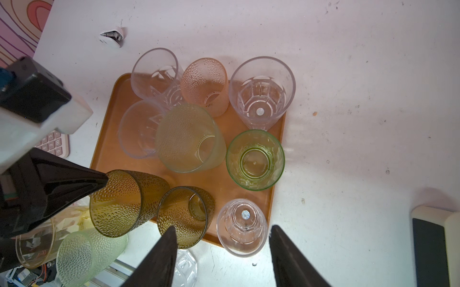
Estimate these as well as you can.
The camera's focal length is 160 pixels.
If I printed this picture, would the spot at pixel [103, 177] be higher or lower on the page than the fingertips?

higher

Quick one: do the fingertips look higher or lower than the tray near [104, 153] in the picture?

lower

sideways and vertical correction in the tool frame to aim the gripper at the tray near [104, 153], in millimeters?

left: 253 millimeters, down: 95 millimeters

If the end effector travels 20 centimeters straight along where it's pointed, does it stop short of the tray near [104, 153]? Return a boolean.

true

